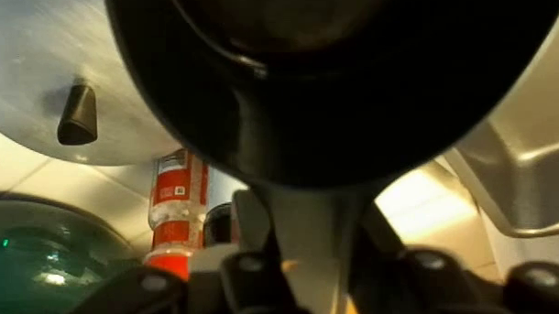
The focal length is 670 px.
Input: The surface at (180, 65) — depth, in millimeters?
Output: 151 mm
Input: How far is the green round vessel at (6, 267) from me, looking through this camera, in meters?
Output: 0.481 m
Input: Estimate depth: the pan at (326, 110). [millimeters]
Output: 166 mm
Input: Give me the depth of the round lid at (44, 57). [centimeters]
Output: 35.9 cm
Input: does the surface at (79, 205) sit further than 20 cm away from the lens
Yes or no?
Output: Yes
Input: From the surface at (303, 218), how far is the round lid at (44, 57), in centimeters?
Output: 26.1 cm
